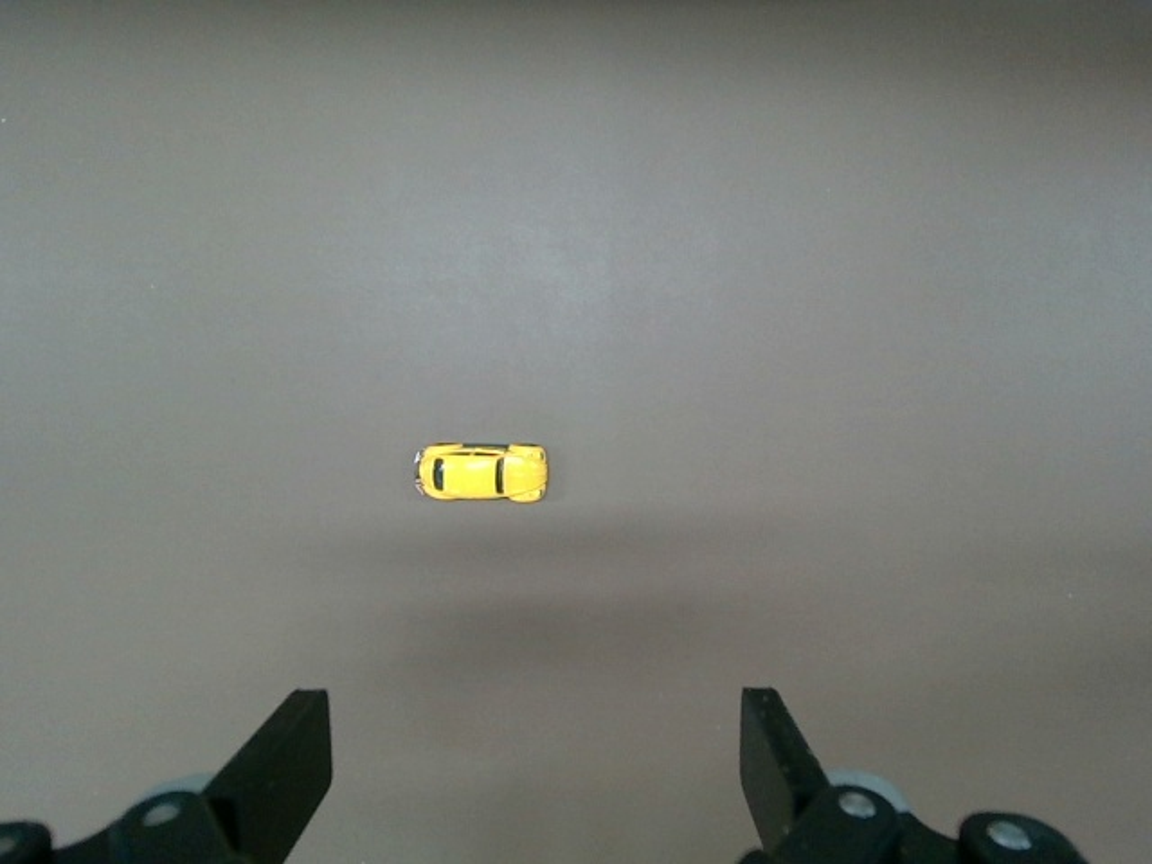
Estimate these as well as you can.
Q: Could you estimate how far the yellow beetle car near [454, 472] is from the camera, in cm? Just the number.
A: 56.8
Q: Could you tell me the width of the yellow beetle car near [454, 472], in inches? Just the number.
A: 1.8
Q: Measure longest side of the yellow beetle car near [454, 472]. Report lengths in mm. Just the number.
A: 107
